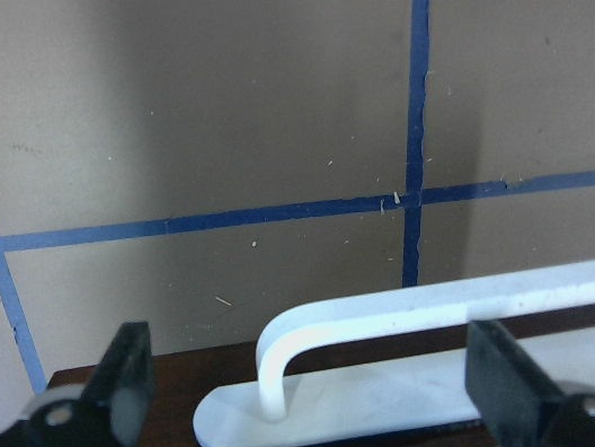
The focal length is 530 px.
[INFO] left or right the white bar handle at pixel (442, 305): right
